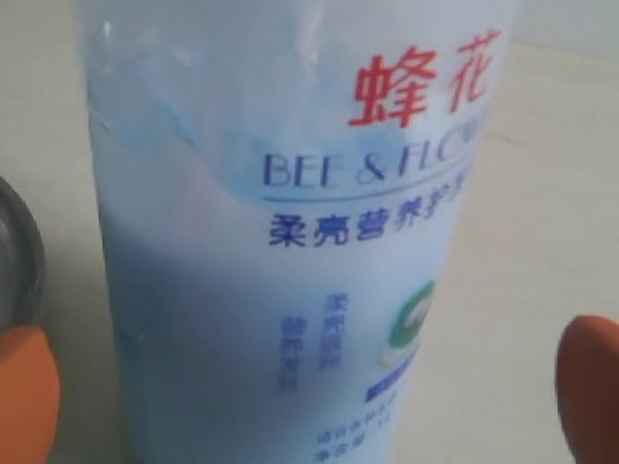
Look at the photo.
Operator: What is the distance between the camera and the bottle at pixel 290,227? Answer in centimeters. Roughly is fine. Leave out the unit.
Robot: 12
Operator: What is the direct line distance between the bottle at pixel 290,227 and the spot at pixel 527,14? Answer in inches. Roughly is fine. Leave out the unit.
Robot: 15
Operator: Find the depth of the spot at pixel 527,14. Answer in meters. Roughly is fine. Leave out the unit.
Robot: 0.45
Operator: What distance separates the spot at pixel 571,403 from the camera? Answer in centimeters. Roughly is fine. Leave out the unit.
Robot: 10
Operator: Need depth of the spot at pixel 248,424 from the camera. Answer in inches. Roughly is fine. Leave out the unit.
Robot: 6
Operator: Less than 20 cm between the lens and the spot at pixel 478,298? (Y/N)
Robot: N
